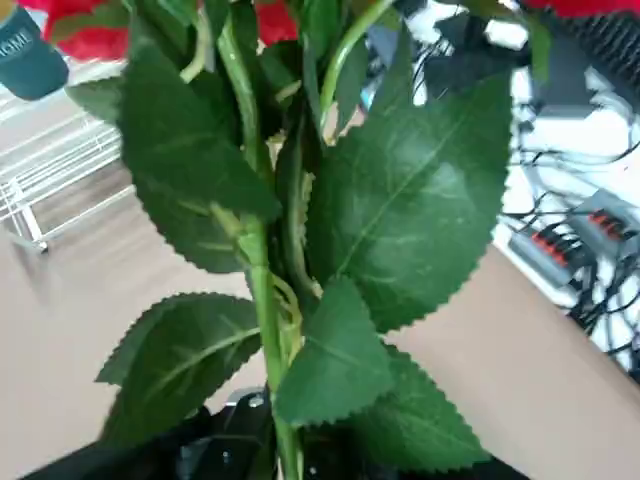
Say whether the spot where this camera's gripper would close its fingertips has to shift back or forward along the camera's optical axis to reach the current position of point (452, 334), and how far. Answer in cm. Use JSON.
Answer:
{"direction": "forward", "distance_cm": 37.1}

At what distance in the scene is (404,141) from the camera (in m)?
0.072

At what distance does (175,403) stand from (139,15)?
0.255 feet

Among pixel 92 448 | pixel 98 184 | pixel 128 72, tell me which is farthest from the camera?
pixel 98 184

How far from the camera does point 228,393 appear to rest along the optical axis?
50.0 centimetres

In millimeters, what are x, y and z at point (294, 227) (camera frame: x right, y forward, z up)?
(-6, 89, 4)

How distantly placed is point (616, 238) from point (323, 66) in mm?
629

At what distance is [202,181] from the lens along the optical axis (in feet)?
0.232

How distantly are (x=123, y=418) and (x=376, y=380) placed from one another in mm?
47

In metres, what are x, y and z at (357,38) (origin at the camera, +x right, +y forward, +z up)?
(0.008, 0.087, 0.047)

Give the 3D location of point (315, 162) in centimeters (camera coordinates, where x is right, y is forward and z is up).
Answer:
(-0.1, 8.7, 1.9)

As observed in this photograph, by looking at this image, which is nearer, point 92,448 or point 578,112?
point 92,448

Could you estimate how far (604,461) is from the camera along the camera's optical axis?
0.468 meters

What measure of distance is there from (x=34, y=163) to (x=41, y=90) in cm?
20.0

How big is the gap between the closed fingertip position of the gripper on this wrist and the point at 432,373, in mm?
407

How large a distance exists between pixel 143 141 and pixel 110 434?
54 millimetres

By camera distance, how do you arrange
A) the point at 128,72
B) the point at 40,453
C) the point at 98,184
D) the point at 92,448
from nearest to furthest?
the point at 128,72 < the point at 92,448 < the point at 40,453 < the point at 98,184

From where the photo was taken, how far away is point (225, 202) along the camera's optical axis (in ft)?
0.237

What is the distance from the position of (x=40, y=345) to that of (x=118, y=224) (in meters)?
0.199

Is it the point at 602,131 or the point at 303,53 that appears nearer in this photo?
the point at 303,53

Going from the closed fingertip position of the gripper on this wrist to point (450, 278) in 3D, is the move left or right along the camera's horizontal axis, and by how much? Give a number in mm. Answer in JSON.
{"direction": "right", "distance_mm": 34}

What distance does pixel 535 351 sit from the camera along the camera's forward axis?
51.6 centimetres

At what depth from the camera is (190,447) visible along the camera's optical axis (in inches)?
3.91

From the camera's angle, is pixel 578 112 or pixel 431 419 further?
pixel 578 112

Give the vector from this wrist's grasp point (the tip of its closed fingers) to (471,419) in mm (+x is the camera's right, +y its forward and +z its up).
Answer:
(198, 332, -170)

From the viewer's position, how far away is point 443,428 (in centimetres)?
7.9

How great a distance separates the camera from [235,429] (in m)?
0.096
